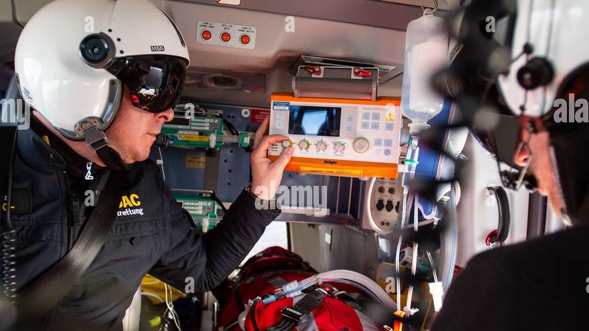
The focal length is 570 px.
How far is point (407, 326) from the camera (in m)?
1.218
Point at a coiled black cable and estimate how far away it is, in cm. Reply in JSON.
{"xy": [10, 238], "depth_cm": 96.6}
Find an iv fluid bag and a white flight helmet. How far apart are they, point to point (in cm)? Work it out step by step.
Iv fluid bag: pixel (424, 67), depth ≈ 113.3 cm
White flight helmet: pixel (98, 61), depth ≈ 95.3 cm
Offset across the image ≈ 59.3 cm
Depth offset = 113.3 - 95.3 = 18.0 cm
Total distance = sqrt(offset across the image^2 + depth offset^2) = sqrt(59.3^2 + 18.0^2) = 62.0 cm
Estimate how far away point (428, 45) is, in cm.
113.5
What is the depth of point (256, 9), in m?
1.170
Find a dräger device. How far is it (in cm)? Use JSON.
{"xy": [339, 136], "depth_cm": 121.0}
